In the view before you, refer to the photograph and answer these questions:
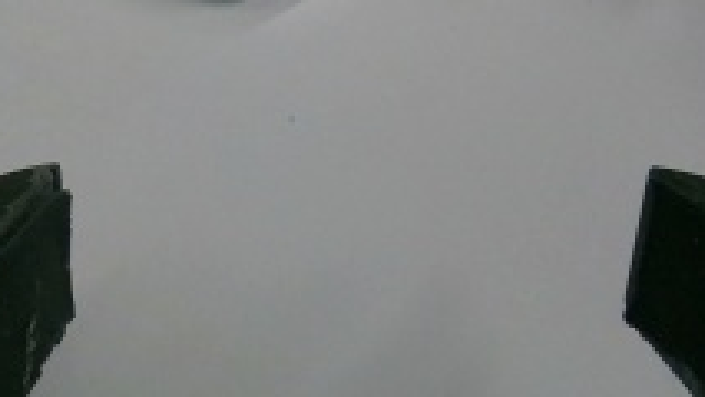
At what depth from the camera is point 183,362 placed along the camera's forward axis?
7.07 inches

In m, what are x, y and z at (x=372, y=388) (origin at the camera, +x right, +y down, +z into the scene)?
(0.004, 0.048, 0.184)

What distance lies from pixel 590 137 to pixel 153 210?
0.525ft

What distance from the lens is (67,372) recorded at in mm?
172

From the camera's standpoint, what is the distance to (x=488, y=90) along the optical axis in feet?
0.922

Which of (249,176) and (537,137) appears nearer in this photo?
(249,176)

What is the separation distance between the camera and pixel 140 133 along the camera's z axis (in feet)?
0.761

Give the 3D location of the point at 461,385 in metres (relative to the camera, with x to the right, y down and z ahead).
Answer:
(0.027, 0.048, 0.190)

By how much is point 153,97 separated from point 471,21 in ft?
0.475

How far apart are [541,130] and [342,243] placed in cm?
9.8

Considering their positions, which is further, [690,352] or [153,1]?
[153,1]

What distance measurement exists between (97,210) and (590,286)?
14.8 cm

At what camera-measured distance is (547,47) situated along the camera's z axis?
0.309 metres

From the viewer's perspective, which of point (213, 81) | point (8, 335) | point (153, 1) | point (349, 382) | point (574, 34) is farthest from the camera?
point (574, 34)

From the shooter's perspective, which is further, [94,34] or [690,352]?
[94,34]

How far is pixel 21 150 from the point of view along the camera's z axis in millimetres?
217

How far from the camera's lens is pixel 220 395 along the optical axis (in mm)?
176

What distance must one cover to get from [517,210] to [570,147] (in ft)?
0.141

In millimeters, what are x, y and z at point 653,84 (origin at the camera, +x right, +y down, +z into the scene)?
(122, -47, 302)

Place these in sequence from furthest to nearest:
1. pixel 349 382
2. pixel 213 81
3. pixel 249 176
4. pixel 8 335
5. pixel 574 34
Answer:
1. pixel 574 34
2. pixel 213 81
3. pixel 249 176
4. pixel 349 382
5. pixel 8 335

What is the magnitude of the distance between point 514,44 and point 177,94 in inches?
5.71

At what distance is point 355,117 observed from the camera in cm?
25.6

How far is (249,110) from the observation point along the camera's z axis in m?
0.249
